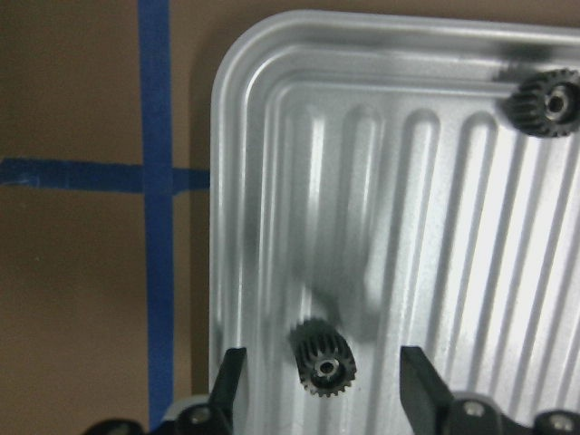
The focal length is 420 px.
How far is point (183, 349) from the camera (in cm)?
16.5
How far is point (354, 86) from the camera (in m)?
0.140
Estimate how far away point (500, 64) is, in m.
0.140
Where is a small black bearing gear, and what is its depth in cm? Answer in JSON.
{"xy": [545, 106], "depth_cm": 13.4}
